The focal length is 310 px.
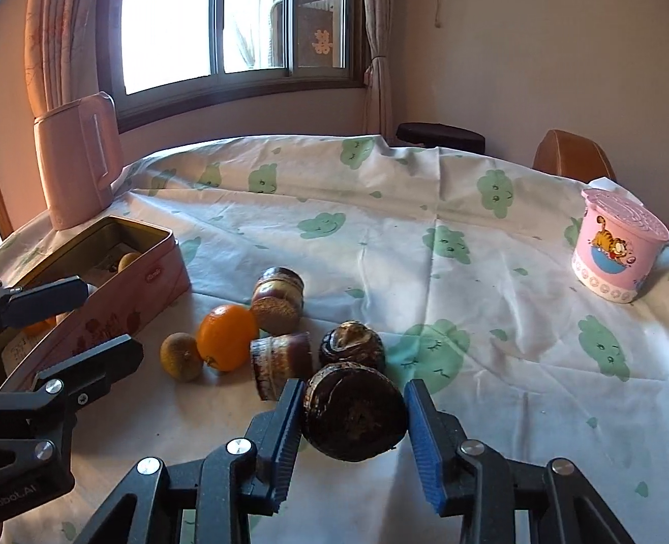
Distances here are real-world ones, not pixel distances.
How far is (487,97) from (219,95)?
5.836 ft

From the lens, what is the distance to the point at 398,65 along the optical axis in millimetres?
2027

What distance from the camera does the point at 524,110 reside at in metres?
1.688

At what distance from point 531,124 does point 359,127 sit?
4.153 feet

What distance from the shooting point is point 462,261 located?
0.252 metres

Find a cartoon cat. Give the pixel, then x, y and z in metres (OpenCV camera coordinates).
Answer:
[616,245], at (0.240, -0.032, 0.185)

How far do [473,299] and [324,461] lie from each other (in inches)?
5.96

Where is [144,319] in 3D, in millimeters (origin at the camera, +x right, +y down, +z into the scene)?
(-142, 31, 199)

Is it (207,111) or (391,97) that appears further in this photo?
(391,97)

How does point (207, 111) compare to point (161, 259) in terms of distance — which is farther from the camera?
point (207, 111)

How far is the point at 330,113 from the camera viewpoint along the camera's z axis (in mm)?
1866

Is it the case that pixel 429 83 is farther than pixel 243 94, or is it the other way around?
pixel 429 83

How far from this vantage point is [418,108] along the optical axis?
2.177 meters

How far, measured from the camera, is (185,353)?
15.5cm

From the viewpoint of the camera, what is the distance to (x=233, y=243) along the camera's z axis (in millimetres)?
275

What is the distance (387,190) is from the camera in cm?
33.9

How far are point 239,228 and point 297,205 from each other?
0.239 ft

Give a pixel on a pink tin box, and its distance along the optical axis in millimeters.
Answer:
(136, 281), 188 millimeters

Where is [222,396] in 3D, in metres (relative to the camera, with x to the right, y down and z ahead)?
(-0.062, 0.066, 0.154)

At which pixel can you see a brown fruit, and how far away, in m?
[180, 355], 0.154 m

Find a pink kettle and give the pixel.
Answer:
(80,159)
